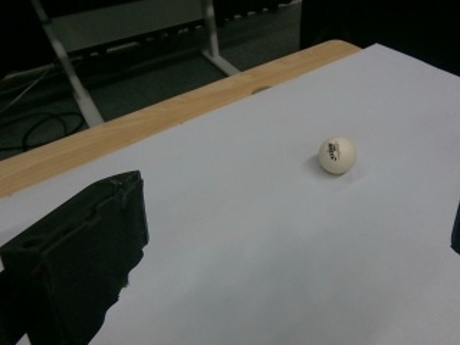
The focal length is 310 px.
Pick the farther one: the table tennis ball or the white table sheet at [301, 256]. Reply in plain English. Of the table tennis ball and the white table sheet, the camera is farther from the table tennis ball.
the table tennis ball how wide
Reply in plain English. A gripper closing on the table tennis ball needs an opening of about 39 mm.
